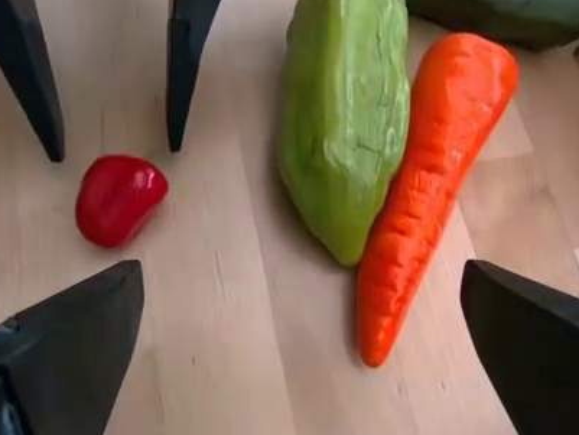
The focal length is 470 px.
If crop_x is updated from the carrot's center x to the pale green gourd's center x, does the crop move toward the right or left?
left
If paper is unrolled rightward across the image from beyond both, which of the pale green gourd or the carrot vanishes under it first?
the pale green gourd
